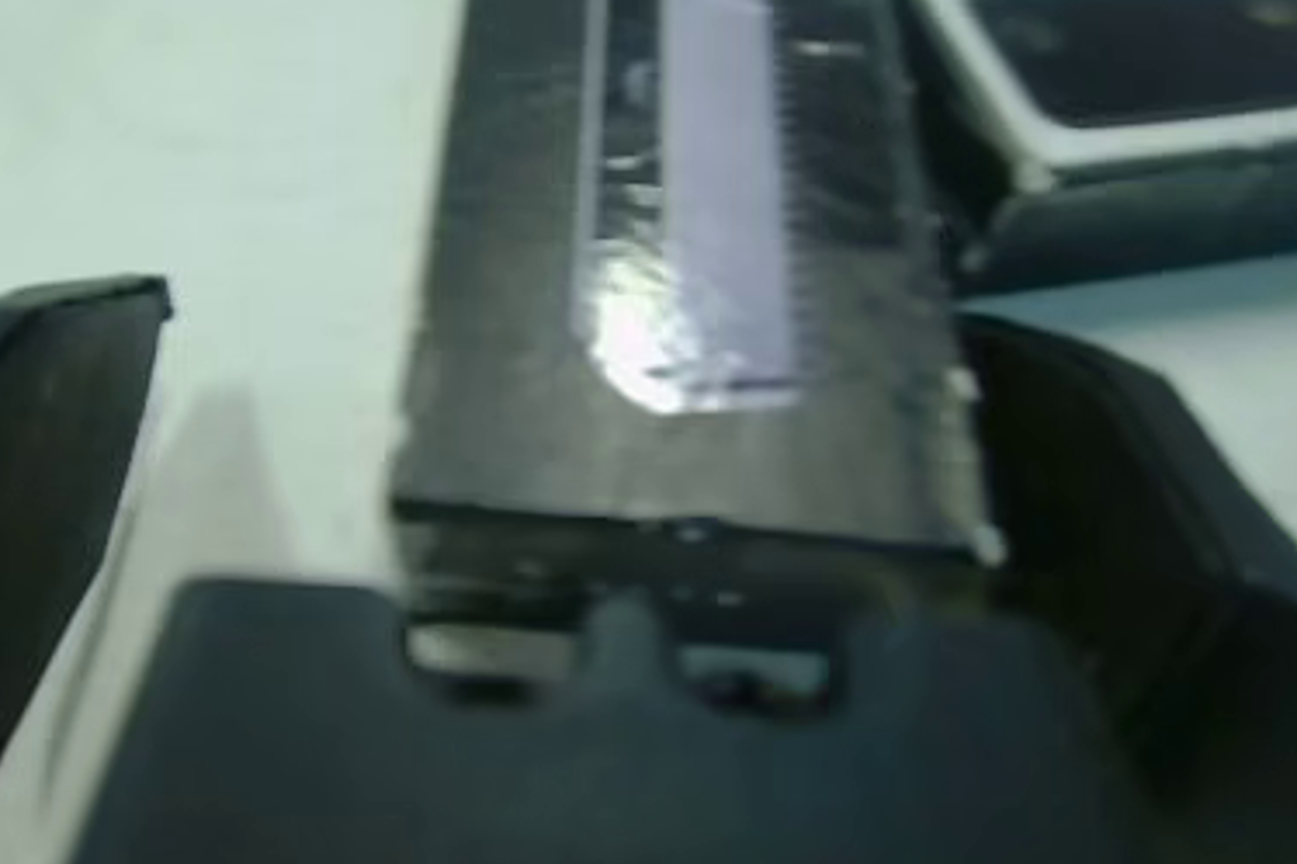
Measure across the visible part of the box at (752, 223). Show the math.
True size ≈ 5.2 cm
Endpoints: (435, 223), (927, 223)
Apparent size = 927 − 435 = 492 px
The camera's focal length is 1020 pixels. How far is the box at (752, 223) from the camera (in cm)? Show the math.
Depth = focal length × true size / apparent size = 1020 × 5.2 / 492 = 10.8 cm
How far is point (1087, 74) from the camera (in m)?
0.134
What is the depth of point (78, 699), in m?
0.110
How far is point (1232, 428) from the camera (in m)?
0.131
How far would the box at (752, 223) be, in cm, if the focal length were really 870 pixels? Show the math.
Depth = focal length × true size / apparent size = 870 × 5.2 / 492 = 9.2 cm
